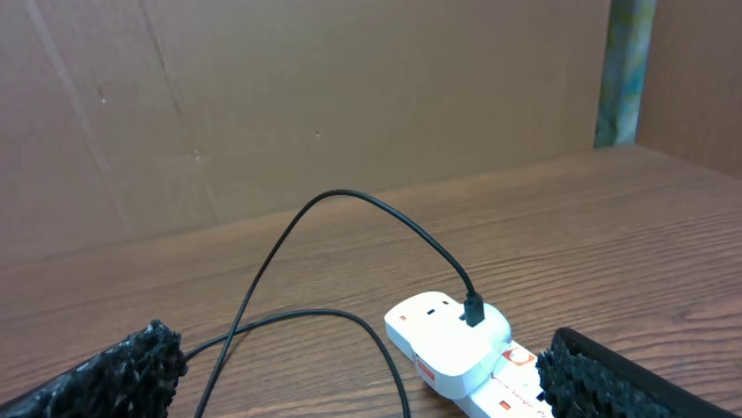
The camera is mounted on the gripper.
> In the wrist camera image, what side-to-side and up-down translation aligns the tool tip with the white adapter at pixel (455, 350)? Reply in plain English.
Slide 2.3 in to the right and 4.7 in down.
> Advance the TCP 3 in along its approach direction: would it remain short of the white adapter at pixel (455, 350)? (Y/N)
Y
